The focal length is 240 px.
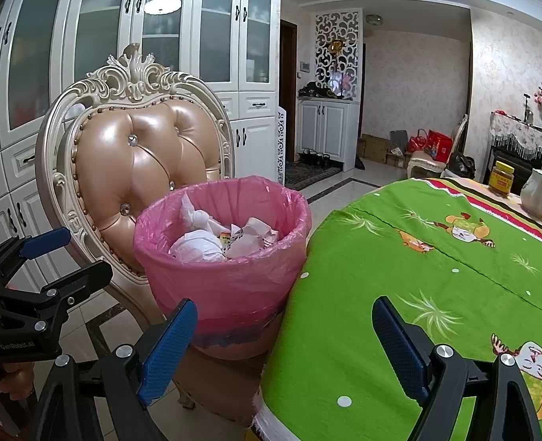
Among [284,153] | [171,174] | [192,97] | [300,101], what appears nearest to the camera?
[171,174]

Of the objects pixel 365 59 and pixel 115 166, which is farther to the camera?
pixel 365 59

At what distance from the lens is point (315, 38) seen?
2.90 meters

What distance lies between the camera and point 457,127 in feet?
6.73

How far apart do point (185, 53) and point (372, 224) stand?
1.45 m

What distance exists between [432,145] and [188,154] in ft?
9.22

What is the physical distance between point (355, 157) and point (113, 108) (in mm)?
3370

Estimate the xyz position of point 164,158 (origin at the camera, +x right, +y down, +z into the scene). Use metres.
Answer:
(-0.218, -0.129, 0.457)

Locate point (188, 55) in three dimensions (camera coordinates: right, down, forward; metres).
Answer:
(-0.508, -0.995, 1.164)

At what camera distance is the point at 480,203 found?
18.23 inches

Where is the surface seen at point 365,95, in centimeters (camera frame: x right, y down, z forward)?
(160.8, -220.8, 364.8)

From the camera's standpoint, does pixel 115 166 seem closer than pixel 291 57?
Yes

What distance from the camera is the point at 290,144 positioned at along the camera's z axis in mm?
3426

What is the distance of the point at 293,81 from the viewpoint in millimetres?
3017

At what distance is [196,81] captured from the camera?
0.57 meters

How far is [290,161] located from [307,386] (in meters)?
3.45

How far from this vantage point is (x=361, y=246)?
30.9 centimetres

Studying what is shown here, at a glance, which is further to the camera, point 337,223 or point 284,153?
point 284,153

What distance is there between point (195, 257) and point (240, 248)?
0.06m

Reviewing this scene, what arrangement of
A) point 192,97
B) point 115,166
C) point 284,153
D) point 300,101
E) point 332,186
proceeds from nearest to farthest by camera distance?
point 115,166, point 192,97, point 284,153, point 332,186, point 300,101

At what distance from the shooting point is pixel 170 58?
109.6 centimetres

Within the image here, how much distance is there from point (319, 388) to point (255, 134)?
6.057 feet

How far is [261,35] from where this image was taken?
1.46 meters
